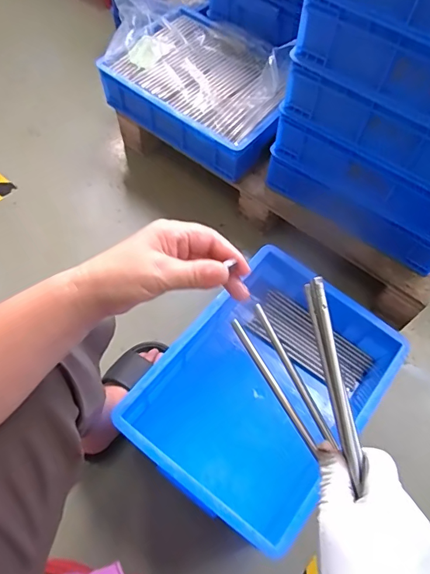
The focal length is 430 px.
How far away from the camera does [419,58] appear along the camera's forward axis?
59.5 cm

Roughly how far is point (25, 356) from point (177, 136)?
75.3 centimetres

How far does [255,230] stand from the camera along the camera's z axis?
1.078 m

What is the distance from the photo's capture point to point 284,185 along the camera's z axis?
0.964 m

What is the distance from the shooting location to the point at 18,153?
3.845 ft

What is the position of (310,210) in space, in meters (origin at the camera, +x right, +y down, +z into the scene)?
(0.217, -0.174, 0.984)

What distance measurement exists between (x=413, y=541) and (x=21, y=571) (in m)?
0.359

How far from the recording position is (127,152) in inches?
47.82

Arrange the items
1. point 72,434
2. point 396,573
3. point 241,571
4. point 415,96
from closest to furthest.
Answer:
point 396,573
point 72,434
point 415,96
point 241,571

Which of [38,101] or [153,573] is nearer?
[153,573]

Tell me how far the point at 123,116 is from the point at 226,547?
991 millimetres

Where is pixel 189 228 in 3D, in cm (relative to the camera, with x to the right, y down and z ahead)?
(-2.2, -4.9, 36.8)

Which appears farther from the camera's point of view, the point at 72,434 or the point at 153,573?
the point at 153,573

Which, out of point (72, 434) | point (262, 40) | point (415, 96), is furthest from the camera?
point (262, 40)

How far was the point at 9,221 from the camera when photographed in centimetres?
109.3

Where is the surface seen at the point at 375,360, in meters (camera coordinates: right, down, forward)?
(0.301, 0.138, 0.814)

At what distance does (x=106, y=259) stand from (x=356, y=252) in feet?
2.376

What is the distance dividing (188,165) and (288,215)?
0.329m

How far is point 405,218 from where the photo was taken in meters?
0.824

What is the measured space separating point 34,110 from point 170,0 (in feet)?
1.560

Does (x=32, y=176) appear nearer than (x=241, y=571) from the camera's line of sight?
No

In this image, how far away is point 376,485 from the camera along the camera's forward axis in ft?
1.041

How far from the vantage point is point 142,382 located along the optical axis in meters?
0.672
